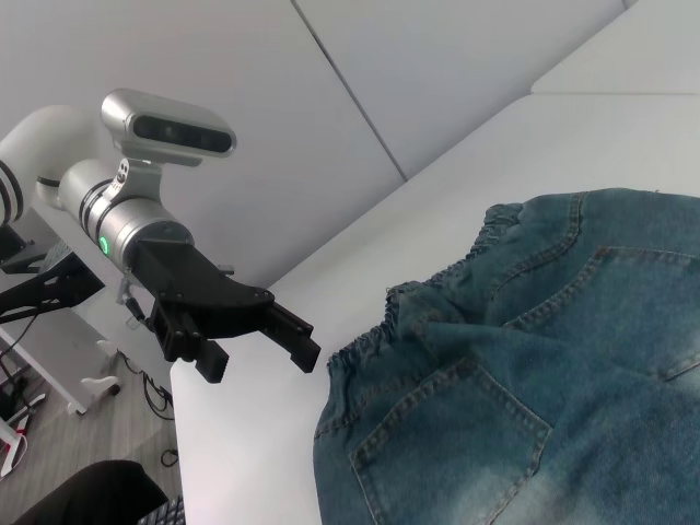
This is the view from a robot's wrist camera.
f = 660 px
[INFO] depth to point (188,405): 71.8 centimetres
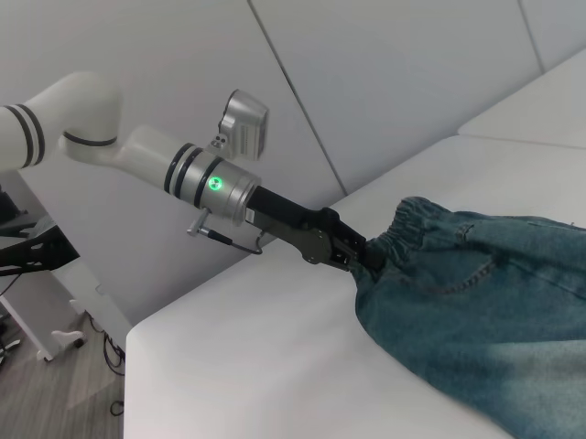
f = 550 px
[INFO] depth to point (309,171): 85.4 centimetres
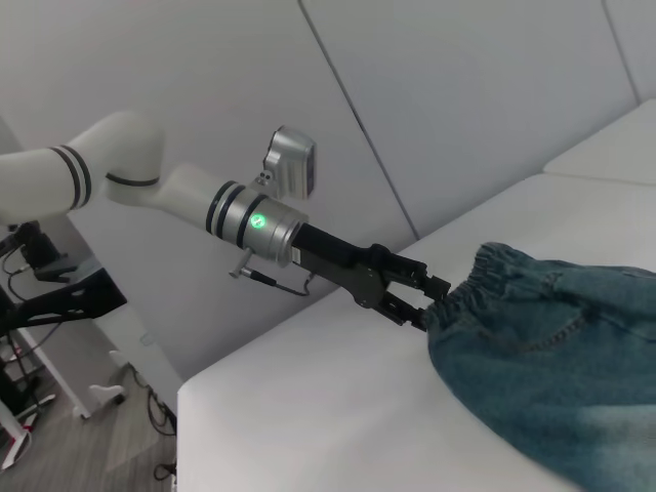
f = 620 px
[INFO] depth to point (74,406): 322.6 centimetres
